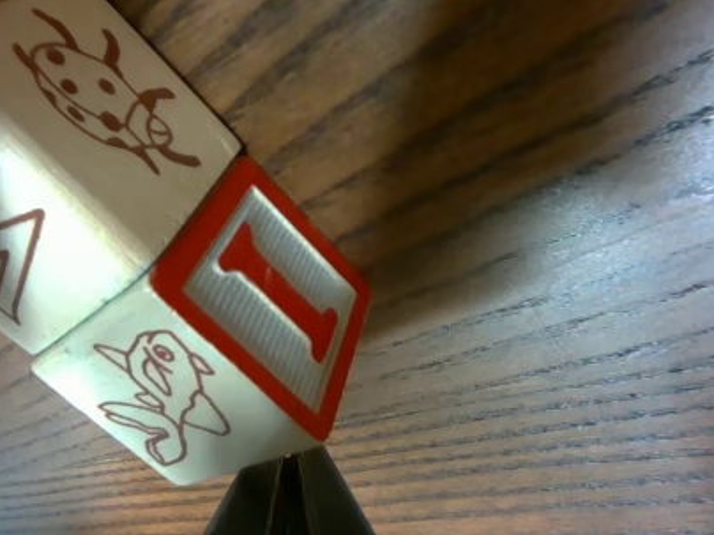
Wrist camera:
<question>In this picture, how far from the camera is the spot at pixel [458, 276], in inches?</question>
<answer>3.4 in.</answer>
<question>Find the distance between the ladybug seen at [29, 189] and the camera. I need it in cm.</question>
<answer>5.7 cm.</answer>
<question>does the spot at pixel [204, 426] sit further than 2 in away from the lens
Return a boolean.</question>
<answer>True</answer>
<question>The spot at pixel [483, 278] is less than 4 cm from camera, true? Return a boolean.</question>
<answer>False</answer>
